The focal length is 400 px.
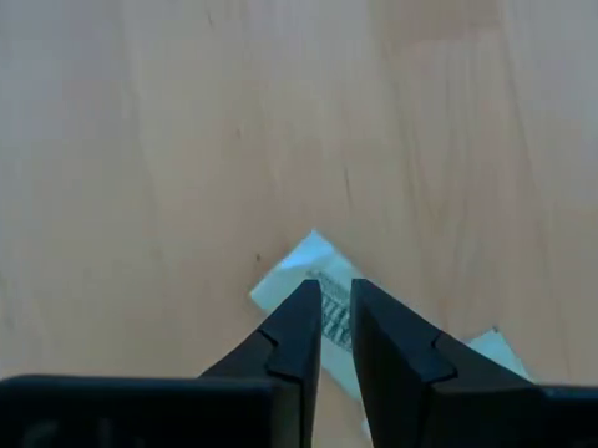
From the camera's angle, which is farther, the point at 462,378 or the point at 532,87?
the point at 532,87

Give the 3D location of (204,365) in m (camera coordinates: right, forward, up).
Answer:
(-0.035, 0.147, -0.052)

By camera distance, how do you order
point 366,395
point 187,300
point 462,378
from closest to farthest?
point 462,378, point 366,395, point 187,300

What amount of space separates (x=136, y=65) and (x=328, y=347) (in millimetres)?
128

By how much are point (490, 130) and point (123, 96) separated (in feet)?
0.450

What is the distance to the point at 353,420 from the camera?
5.72 inches

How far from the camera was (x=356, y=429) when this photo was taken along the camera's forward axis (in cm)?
14.5

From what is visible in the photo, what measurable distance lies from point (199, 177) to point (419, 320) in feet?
0.325

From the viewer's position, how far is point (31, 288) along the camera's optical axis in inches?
5.84

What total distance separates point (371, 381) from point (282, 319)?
0.022 metres

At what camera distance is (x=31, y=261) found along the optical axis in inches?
5.86

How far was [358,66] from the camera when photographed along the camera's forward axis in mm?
151

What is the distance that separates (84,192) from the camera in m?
0.150

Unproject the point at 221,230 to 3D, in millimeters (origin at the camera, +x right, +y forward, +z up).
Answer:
(-29, 149, -3)

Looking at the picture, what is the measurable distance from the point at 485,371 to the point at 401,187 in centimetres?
9.5

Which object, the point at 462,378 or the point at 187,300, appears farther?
the point at 187,300

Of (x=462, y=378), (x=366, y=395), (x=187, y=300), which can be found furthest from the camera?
(x=187, y=300)

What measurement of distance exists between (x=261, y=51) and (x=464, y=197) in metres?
0.092

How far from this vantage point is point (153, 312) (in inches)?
5.81

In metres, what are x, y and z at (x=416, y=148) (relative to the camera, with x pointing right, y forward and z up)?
(0.043, 0.149, 0.028)

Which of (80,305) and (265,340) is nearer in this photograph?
(265,340)

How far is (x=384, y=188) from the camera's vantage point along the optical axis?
5.86 inches

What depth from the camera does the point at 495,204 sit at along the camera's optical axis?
14.8cm
